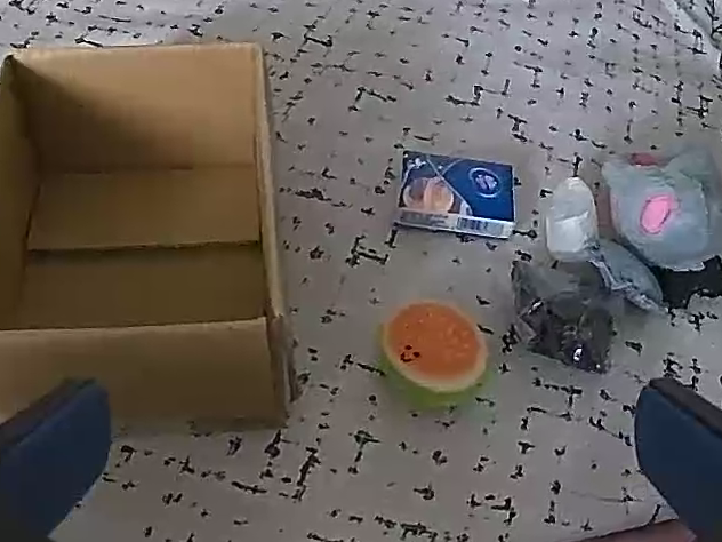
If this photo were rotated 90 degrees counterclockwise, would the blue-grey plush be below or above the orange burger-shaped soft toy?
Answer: Above.
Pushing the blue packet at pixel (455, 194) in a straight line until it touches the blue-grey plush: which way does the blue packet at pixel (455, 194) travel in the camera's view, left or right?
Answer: Right.
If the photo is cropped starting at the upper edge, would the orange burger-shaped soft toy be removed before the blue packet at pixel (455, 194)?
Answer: No.
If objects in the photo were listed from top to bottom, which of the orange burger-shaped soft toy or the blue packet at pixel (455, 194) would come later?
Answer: The orange burger-shaped soft toy.
